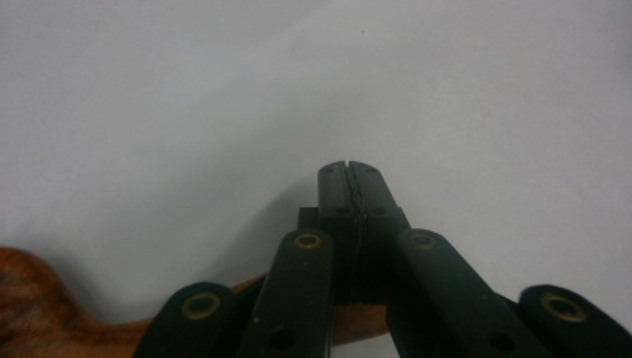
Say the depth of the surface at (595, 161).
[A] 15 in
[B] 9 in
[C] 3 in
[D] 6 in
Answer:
D
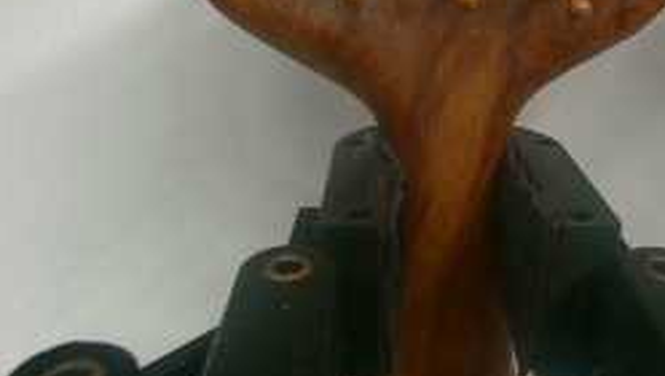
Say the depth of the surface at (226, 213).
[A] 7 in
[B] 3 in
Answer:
A
